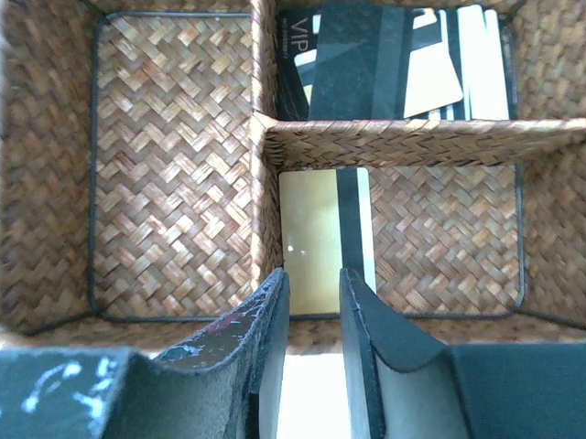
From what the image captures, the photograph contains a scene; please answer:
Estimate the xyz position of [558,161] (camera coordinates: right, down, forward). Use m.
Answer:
(0.139, -0.030, 0.195)

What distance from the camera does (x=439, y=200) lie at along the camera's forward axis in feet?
0.769

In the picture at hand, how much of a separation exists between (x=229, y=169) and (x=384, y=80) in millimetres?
109

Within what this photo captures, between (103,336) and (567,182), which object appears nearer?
(567,182)

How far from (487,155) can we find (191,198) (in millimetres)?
173

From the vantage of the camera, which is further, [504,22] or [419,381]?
[504,22]

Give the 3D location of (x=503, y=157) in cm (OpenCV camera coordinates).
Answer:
(11.9, -3.5, 21.4)

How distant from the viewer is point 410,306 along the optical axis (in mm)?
231

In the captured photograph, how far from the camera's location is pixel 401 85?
0.237 meters

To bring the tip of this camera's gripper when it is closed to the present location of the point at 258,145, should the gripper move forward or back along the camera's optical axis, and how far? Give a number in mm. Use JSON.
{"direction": "forward", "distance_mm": 19}

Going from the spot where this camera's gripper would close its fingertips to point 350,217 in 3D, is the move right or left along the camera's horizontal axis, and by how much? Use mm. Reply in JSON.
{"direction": "right", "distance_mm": 26}

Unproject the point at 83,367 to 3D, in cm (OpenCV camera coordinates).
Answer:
(-1.7, 1.2, 3.4)

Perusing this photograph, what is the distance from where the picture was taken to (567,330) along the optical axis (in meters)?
0.178

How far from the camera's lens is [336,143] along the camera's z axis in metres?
0.186

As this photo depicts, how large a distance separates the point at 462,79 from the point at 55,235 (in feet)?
0.808

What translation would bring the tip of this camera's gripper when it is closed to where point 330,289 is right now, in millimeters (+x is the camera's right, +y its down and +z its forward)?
(14, 20, 85)

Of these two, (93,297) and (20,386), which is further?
(93,297)

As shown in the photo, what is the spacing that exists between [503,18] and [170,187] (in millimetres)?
231

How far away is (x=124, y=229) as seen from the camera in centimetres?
24.4

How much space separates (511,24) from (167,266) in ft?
0.850

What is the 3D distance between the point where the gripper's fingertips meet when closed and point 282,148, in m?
0.074

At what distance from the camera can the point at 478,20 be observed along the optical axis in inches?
9.35

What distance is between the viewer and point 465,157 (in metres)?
0.216

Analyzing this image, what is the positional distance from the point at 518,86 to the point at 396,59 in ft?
0.250

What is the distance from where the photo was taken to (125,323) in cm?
23.8

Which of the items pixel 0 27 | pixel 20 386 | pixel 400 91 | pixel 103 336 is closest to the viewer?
pixel 20 386

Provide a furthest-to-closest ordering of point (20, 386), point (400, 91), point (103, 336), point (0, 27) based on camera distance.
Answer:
point (400, 91) → point (103, 336) → point (0, 27) → point (20, 386)
